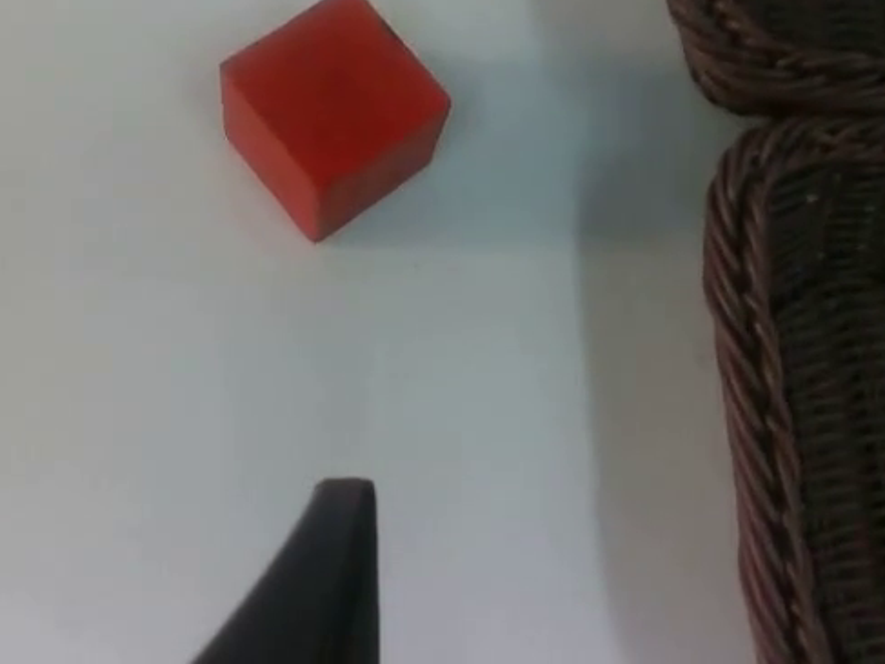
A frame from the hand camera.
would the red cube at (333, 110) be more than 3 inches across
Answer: no
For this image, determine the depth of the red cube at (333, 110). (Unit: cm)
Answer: It's roughly 31.7 centimetres from the lens.
